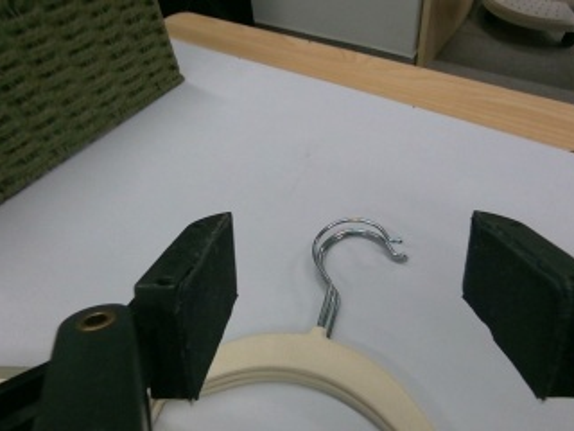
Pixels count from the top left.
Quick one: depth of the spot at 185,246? Approximately 84 millimeters.
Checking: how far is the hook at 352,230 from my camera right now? Approximately 254 millimeters.
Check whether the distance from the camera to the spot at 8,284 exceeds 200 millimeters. Yes.
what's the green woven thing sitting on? It's on the white tabletop with the wood edge.
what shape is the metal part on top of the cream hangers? It's curved over like a question mark.
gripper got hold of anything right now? No, the jaws are open with nothing gripped between them.
